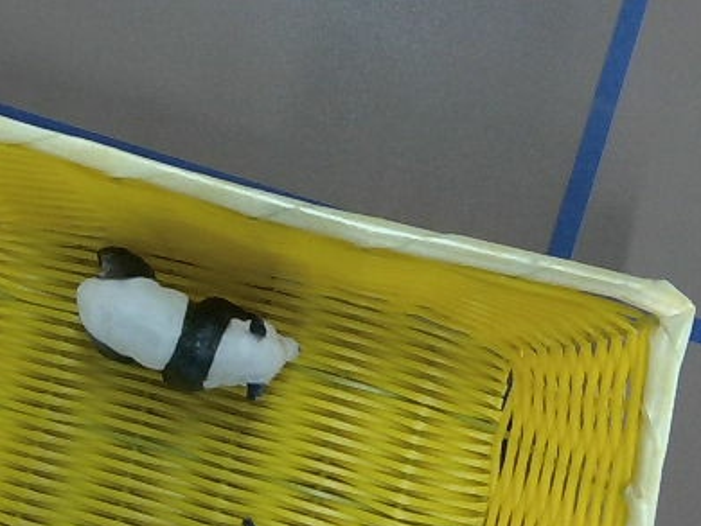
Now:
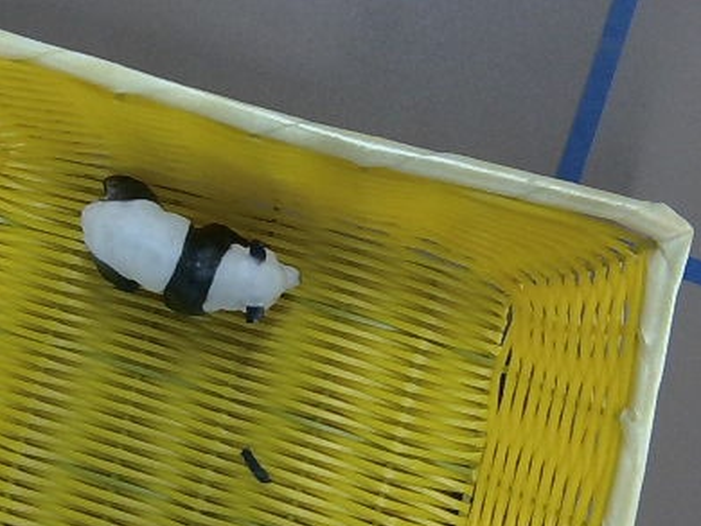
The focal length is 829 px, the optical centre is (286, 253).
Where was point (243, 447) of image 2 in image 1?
[244, 517]
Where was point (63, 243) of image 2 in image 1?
[56, 315]
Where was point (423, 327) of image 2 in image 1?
[422, 393]
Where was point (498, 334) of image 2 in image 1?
[498, 400]
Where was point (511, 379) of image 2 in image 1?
[512, 445]
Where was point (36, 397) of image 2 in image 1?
[32, 471]
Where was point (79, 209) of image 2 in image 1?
[74, 282]
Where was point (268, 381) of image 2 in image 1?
[267, 450]
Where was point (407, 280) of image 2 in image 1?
[405, 346]
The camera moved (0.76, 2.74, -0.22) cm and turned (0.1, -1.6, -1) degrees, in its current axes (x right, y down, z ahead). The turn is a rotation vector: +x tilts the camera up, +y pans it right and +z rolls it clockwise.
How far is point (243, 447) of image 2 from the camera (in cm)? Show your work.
Same point in image 1: (244, 517)
Lens distortion: small
Without the rotation = (244, 517) rotated by (-0.1, 1.6, 1) degrees = (263, 518)
Parallax in y = 518 - 447 = 71 px
Pixels from centre = 518 - 253 = 265 px
Depth = (focal length * move down - pixels from centre * move ahead) / parallax = (829 * 2.74 - 265 * (-0.22)) / 71 = (2271.46 - (-58.3)) / 71 = 2329.76 / 71 = 32.8 cm
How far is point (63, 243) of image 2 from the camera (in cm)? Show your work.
Same point in image 1: (56, 315)
Lens distortion: small
Without the rotation = (56, 315) rotated by (-0.1, 1.6, 1) degrees = (80, 312)
Parallax in y = 312 - 243 = 69 px
Pixels from centre = 312 - 253 = 59 px
Depth = (focal length * move down - pixels from centre * move ahead) / parallax = (829 * 2.74 - 59 * (-0.22)) / 69 = (2271.46 - (-12.98)) / 69 = 2284.44 / 69 = 33.1 cm
